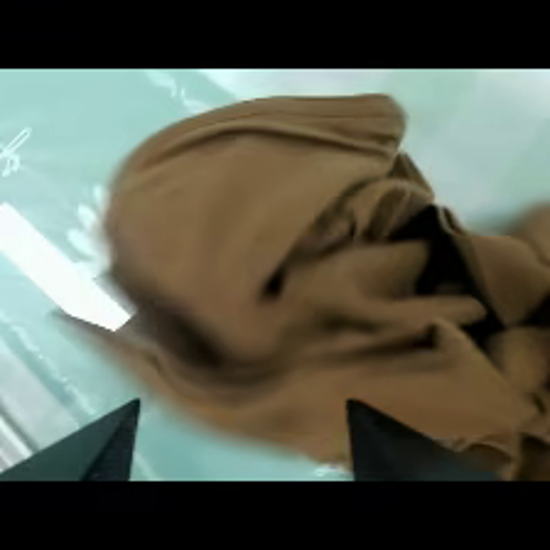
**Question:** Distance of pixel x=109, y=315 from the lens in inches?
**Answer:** 16.3 in

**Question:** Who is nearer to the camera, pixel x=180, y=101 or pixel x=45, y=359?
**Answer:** Pixel x=180, y=101

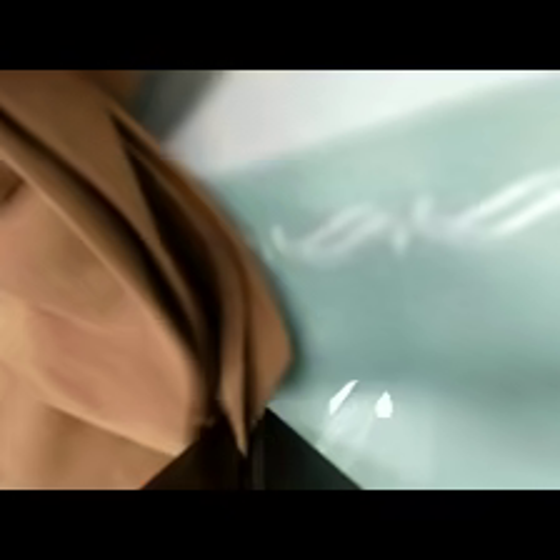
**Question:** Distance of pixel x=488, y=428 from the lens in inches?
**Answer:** 6.1 in

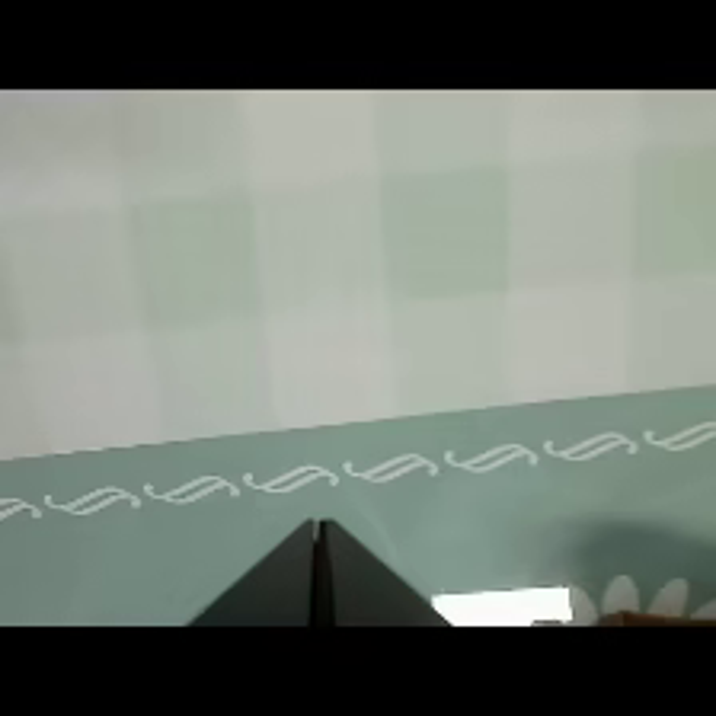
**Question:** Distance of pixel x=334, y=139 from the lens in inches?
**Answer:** 9.4 in

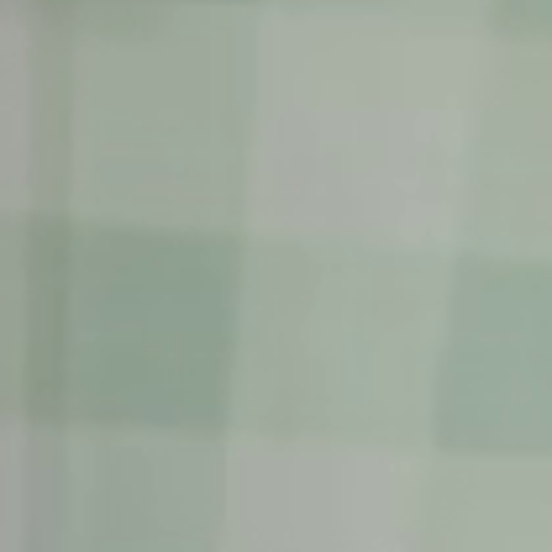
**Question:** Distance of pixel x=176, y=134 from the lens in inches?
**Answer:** 9.3 in

